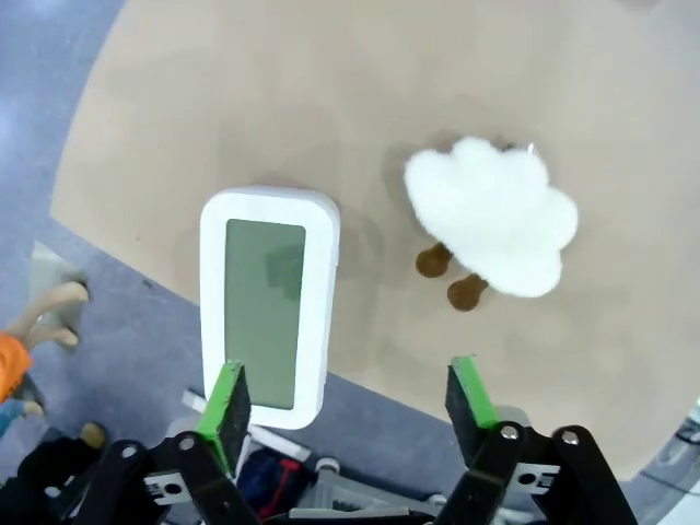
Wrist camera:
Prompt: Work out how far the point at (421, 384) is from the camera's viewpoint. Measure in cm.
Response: 26.1 centimeters

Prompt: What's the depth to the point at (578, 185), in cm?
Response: 22.1 centimeters

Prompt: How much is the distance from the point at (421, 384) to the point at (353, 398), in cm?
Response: 99.7 centimeters

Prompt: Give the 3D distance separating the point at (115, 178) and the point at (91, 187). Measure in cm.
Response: 2.3 centimeters

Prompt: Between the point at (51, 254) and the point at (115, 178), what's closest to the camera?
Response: The point at (115, 178)

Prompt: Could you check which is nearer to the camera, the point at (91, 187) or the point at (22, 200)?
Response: The point at (91, 187)

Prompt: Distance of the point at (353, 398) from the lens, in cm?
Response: 120.1 centimeters

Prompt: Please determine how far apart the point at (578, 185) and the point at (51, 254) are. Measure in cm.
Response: 155.2 centimeters

